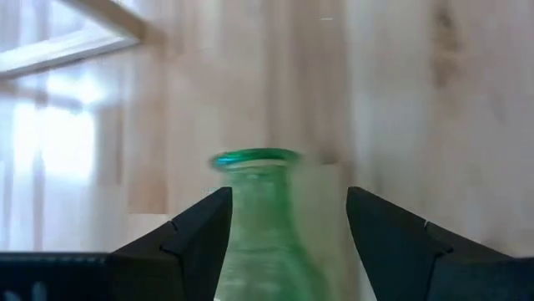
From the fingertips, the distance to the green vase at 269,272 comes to 69mm.
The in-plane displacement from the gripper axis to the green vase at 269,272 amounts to 10mm to the left and 63mm down.
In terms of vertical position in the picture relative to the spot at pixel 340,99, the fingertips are further down.
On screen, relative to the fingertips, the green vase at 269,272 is lower.
